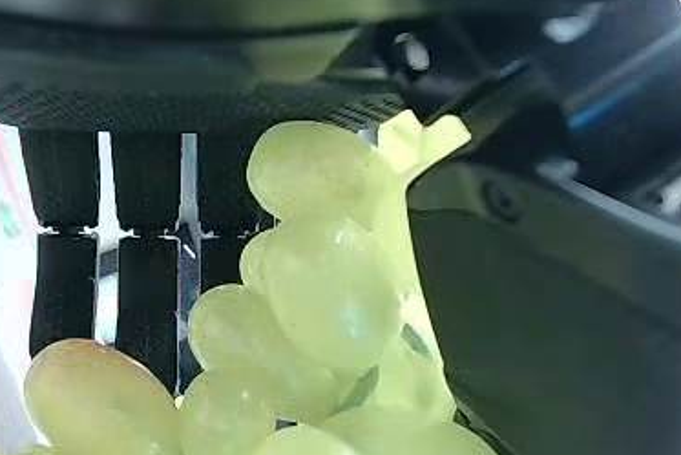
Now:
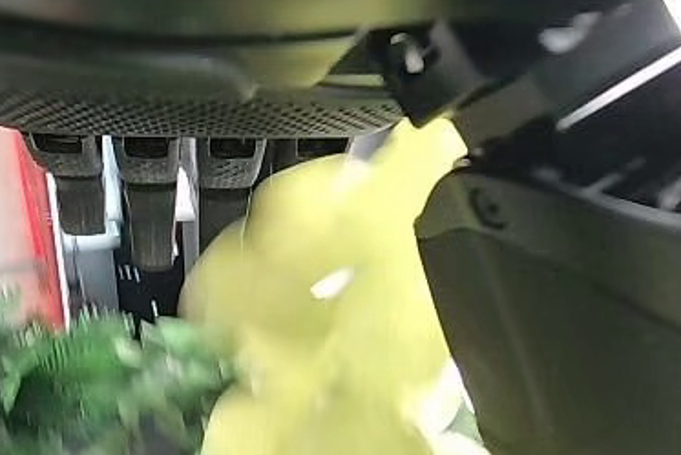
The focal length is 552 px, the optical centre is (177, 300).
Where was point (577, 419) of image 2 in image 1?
on the gripper
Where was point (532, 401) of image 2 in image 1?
on the gripper
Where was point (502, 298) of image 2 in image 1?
on the gripper
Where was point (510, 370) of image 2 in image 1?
on the gripper
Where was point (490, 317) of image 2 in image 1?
on the gripper
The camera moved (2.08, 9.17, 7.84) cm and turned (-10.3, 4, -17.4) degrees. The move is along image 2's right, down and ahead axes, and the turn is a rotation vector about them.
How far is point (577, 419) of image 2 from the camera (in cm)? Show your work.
Same point in image 1: it moves with the camera, so can't triangulate
Estimated depth ≈ 6.2 cm
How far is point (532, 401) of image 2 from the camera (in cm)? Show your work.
Same point in image 1: it moves with the camera, so can't triangulate
Estimated depth ≈ 6.7 cm
